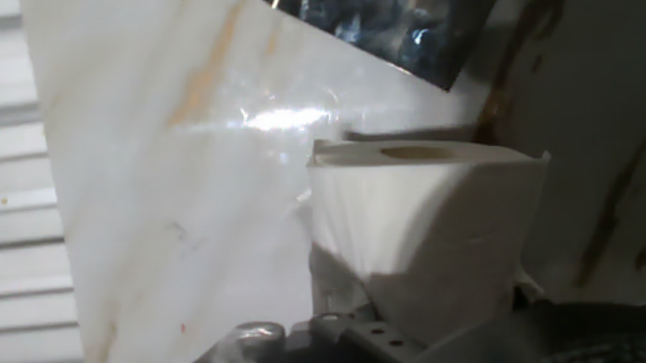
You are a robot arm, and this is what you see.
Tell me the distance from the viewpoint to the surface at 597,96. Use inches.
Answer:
It's 11.3 in away.
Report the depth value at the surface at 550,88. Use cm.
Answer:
Looks like 28.7 cm.
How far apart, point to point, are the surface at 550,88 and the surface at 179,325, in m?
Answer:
Estimated: 0.221 m.
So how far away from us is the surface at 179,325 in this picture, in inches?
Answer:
Somewhere near 12.3 in.
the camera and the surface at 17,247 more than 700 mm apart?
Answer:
nope
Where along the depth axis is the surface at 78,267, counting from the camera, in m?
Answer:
The surface at 78,267 sits about 0.313 m away.
